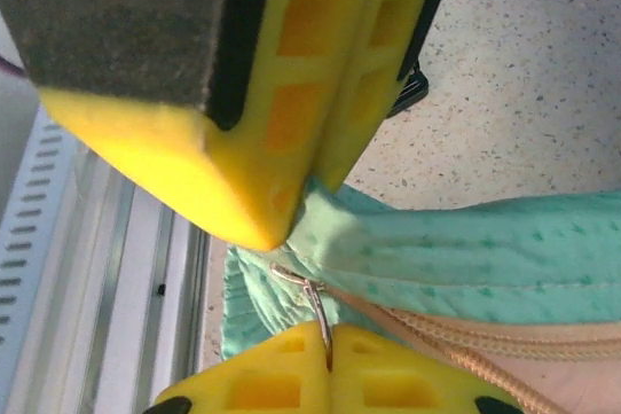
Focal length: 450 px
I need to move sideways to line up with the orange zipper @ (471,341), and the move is 3 centimeters to the right.
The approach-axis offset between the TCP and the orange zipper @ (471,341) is 1 centimeter.
